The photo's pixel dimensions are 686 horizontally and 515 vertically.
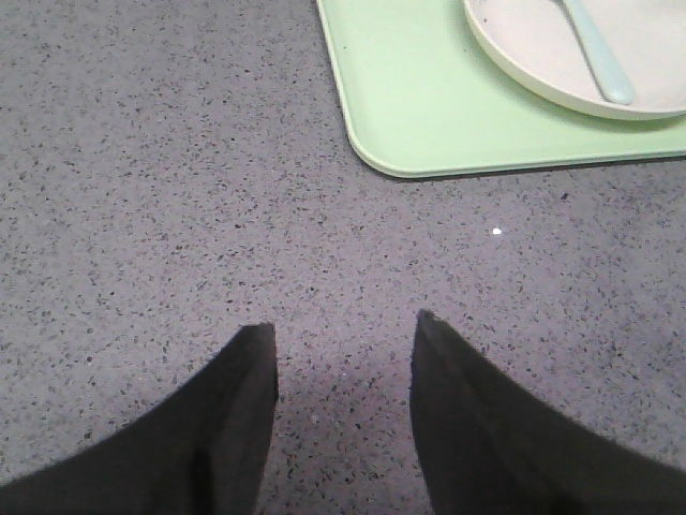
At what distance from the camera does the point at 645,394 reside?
255mm

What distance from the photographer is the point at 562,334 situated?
0.266 meters

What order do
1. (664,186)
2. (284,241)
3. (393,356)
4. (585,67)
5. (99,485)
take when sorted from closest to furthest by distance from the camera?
(99,485) → (393,356) → (284,241) → (664,186) → (585,67)

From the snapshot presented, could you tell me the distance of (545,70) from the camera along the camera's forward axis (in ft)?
1.172

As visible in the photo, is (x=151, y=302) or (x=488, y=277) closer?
(x=151, y=302)

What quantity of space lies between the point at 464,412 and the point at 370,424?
15.9 cm

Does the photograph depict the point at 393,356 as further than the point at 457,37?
No

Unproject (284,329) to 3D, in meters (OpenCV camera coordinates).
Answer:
(-0.028, 0.046, 0.251)

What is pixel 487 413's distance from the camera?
0.253 feet

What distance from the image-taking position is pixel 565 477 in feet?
0.202

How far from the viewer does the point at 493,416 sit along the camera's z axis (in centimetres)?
7.6

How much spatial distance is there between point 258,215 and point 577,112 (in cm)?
21.9

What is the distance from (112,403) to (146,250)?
0.075 m

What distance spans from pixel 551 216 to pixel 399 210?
0.291 feet

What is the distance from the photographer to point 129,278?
25.6cm

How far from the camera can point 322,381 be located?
9.47 inches

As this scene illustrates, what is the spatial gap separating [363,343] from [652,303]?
0.157 meters

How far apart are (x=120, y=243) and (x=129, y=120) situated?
0.082 meters

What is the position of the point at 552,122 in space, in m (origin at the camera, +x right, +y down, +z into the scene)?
(0.134, -0.071, 0.339)

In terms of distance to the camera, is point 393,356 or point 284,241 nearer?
point 393,356

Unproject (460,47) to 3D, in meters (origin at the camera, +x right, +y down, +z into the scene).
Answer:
(0.081, -0.129, 0.368)

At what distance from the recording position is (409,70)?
352 mm

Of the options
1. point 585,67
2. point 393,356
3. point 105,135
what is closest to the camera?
point 393,356
